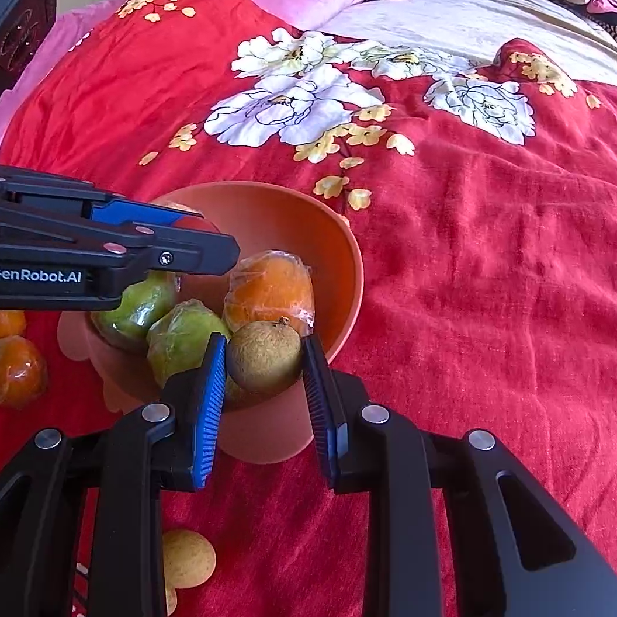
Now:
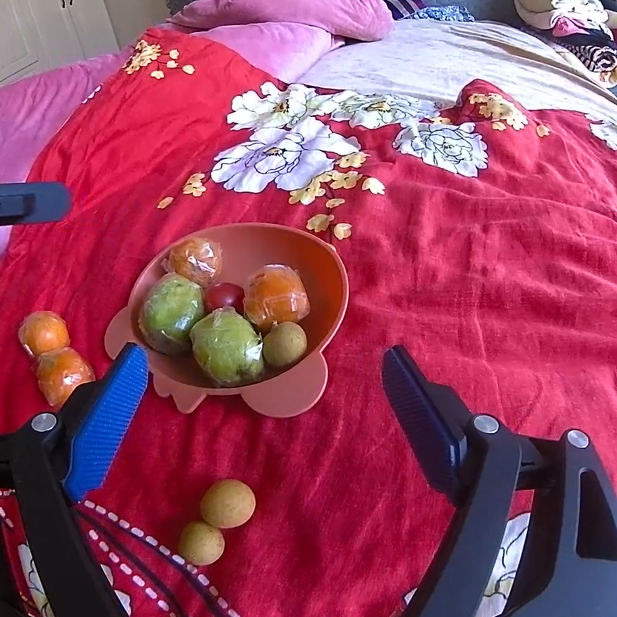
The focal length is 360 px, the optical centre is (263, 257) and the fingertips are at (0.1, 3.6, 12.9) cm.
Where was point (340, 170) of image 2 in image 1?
[359, 124]
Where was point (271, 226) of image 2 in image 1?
[269, 188]
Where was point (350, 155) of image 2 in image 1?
[372, 107]
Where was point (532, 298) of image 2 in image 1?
[596, 311]
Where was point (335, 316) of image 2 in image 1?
[344, 318]
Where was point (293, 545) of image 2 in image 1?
[259, 615]
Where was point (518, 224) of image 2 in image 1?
[578, 209]
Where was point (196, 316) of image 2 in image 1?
[160, 309]
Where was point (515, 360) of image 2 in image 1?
[571, 395]
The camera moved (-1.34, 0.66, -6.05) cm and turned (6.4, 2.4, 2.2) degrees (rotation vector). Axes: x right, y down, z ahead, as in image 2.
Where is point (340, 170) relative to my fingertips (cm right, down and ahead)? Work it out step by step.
In image 1: (359, 124)
Lens distortion: too large to triangulate
Depth: about 32.0 cm
Right of the camera: about 7.1 cm
Down from the camera: about -7.9 cm
From the fingertips = (right, down, depth) - fingertips = (7.1, -7.9, 32.0) - (0.1, 3.6, 12.9) = (7.0, -11.5, 19.1) cm
If I closed now, would that point be between the fingertips? no
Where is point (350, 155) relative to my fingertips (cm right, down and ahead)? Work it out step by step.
In image 1: (372, 107)
Lens distortion: too large to triangulate
Depth: about 33.8 cm
Right of the camera: about 8.6 cm
Down from the camera: about -10.1 cm
From the fingertips = (right, down, depth) - fingertips = (8.6, -10.1, 33.8) - (0.1, 3.6, 12.9) = (8.5, -13.7, 20.9) cm
If I closed now, would that point be between the fingertips? no
